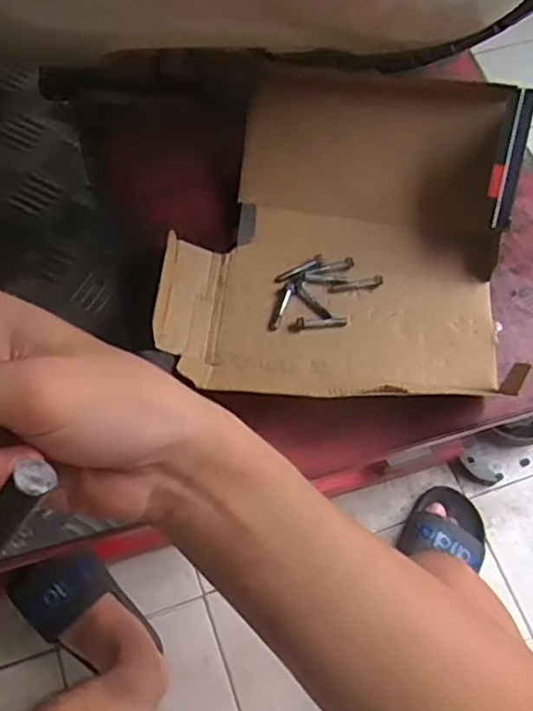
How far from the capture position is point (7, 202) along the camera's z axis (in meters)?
0.556

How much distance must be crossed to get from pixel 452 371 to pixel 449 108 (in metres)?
0.198

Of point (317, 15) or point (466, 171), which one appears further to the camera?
point (466, 171)

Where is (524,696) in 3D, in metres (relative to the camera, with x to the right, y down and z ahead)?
(0.116, 0.153, 0.295)

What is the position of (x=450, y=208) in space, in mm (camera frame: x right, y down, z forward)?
(145, -115, 536)

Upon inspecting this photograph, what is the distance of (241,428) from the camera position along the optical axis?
10.21 inches

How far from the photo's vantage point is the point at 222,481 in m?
0.251

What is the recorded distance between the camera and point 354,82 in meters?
0.533

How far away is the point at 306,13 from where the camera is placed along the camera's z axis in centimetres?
32.4

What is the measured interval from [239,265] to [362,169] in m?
0.126

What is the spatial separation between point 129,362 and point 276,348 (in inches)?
10.85

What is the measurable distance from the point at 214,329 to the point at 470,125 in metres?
0.245

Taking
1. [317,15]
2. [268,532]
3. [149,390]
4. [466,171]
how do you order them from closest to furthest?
[149,390]
[268,532]
[317,15]
[466,171]

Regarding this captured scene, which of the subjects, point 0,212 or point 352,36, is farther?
point 0,212

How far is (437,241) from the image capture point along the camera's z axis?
0.549 meters

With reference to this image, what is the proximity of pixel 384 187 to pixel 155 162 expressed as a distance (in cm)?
19.2

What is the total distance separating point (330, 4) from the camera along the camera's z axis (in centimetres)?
31.9

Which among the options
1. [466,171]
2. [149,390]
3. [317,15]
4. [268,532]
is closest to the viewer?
[149,390]

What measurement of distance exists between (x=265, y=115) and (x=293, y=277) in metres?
0.134

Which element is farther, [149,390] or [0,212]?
[0,212]

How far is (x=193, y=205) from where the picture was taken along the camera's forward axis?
568 mm

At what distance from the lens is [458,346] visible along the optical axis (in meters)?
0.515

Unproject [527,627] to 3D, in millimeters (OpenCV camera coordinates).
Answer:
(343, 358, 867)
